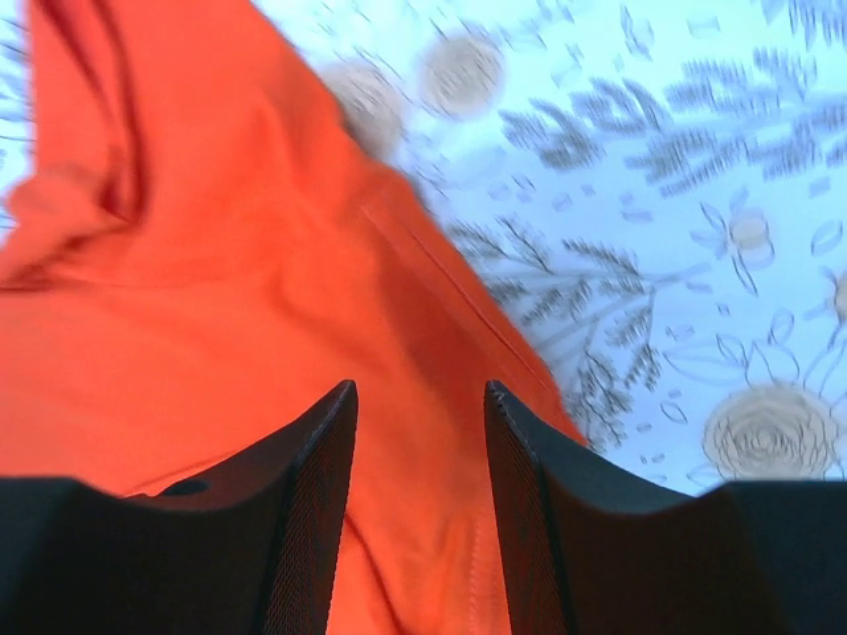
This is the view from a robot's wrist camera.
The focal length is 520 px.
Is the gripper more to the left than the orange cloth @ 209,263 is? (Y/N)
N
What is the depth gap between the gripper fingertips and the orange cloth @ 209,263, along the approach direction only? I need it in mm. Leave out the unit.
70
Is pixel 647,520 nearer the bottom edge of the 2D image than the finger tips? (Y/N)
Y
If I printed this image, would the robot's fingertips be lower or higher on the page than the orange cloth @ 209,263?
lower
